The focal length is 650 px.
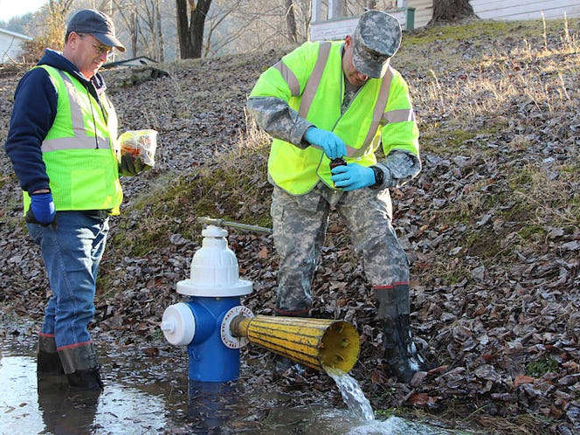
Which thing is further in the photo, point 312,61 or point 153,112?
point 153,112

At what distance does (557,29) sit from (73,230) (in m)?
13.3

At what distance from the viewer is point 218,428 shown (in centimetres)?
356

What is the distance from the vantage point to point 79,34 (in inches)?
156

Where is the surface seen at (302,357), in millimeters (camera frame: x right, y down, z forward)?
(73, 805, 3719)

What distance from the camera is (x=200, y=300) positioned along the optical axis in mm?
4230

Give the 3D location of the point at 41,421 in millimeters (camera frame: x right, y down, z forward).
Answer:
(-1389, 1140, 3608)

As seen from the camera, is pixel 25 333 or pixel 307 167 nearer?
pixel 307 167

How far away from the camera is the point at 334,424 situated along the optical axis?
3.60 meters

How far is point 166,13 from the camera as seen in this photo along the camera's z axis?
4994cm

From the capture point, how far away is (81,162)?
4.00 metres

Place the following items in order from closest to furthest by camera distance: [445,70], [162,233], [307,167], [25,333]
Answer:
1. [307,167]
2. [25,333]
3. [162,233]
4. [445,70]

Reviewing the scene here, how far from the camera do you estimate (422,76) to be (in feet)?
39.0

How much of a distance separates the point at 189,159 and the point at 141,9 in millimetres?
44271

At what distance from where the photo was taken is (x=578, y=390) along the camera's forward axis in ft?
11.7

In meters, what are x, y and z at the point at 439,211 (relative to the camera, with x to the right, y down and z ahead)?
(1.37, -0.05, 5.93)

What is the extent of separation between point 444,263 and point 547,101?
11.3 feet

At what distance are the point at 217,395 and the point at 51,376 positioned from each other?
1.19 metres

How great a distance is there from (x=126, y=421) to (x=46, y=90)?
6.44 feet

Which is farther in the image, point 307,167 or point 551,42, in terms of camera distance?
point 551,42

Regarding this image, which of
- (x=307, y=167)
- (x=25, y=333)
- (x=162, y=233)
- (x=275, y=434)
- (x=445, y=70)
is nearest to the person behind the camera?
(x=275, y=434)

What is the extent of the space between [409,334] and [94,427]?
1.97m

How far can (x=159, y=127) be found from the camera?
11.9 m
